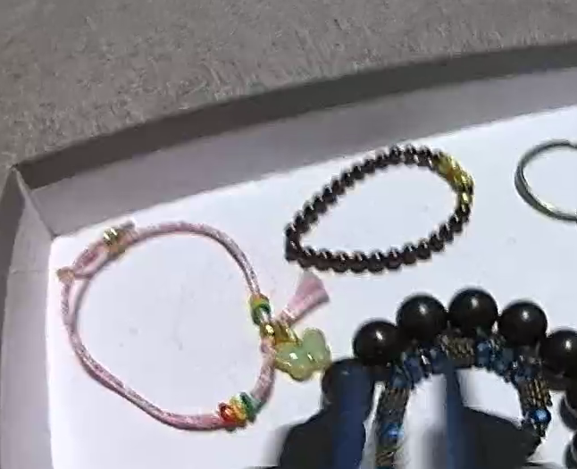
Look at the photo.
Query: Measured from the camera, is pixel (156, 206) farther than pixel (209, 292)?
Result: Yes
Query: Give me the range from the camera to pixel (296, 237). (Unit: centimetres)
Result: Approx. 18.5 cm
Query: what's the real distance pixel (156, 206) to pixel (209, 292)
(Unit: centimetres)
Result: Approx. 4.7 cm
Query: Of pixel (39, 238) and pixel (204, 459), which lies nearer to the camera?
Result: Pixel (204, 459)
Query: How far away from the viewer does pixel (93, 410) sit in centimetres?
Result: Approx. 14.9 cm
